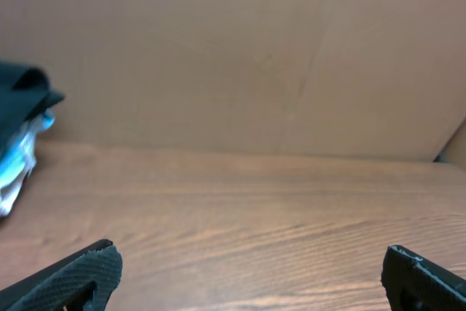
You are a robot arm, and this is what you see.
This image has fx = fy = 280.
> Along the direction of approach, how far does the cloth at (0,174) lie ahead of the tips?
208 mm
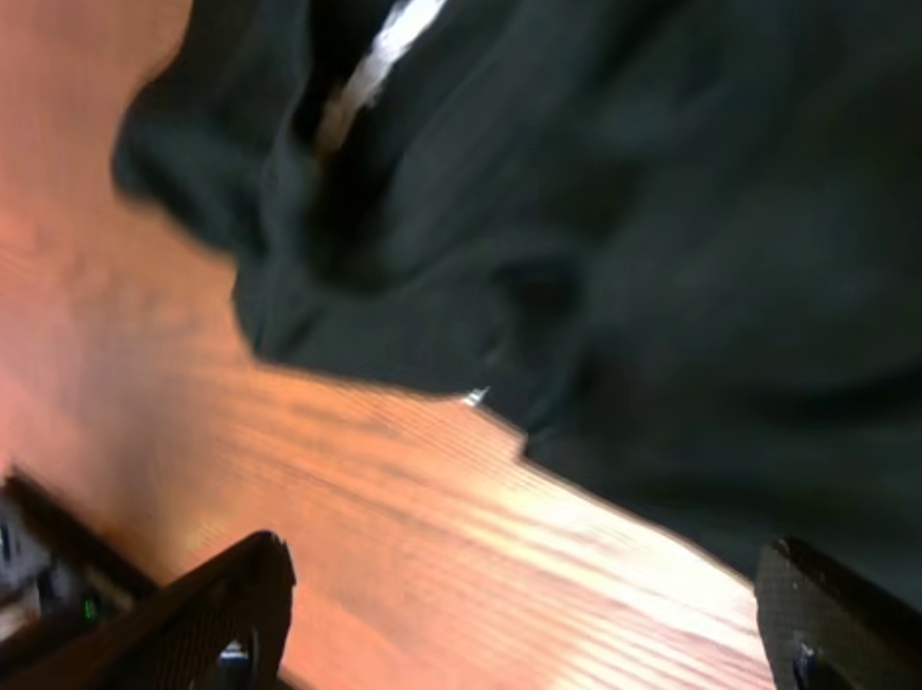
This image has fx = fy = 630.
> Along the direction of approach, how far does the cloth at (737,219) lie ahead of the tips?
76 mm
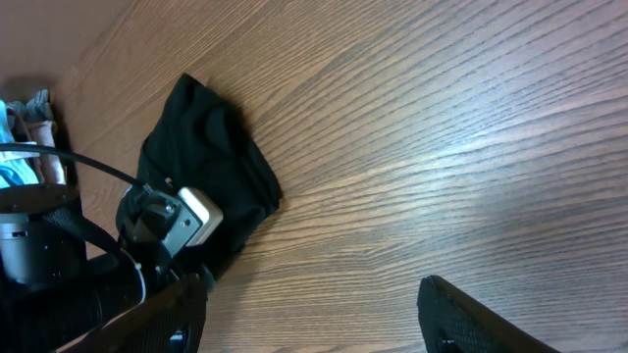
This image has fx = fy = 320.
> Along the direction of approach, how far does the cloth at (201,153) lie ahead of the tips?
267 mm
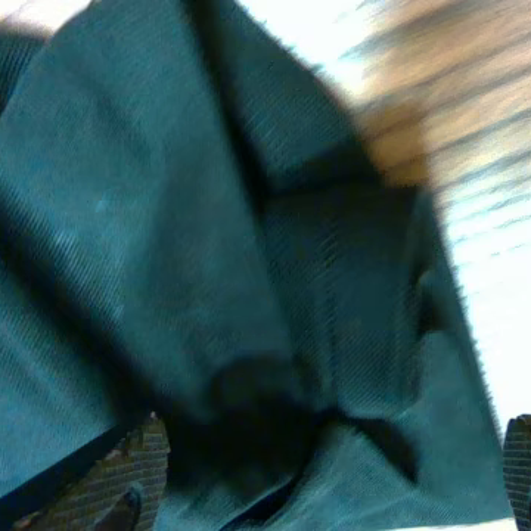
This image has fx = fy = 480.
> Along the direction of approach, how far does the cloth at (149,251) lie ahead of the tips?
42 mm
